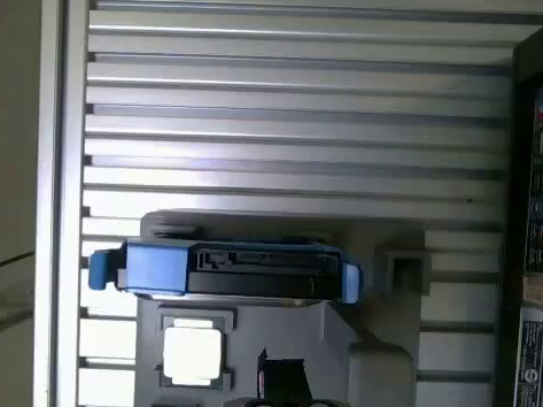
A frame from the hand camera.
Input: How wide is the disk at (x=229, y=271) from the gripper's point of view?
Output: Roughly 2.4cm.
